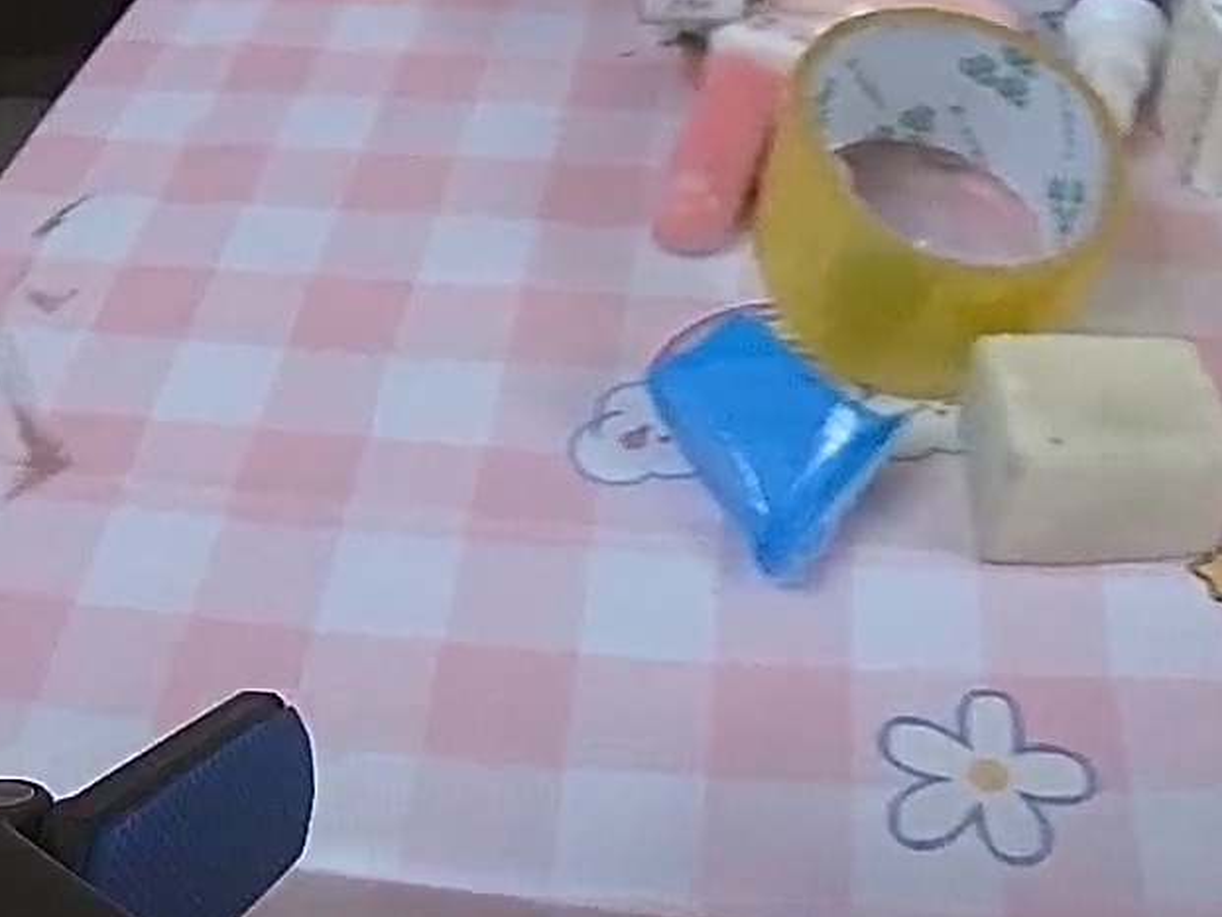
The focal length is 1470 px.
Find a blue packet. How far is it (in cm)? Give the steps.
Location: (772, 441)
Edges: (656, 356), (849, 512)
Size in pixels = sqrt((849 - 656)**2 + (512 - 356)**2) = 248 px
True size ~ 5.3 cm
Distance from the camera = focal length * true size / size in pixels = 1470 * 5.3 / 248 = 31.4 cm
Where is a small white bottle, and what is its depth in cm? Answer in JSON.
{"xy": [1118, 4], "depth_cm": 42.5}
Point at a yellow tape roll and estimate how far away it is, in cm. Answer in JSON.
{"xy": [941, 201], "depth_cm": 39.8}
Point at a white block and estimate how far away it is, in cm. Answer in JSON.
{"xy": [1099, 451], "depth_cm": 29.1}
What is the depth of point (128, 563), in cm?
28.3
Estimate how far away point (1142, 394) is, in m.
0.302
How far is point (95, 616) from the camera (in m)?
0.272
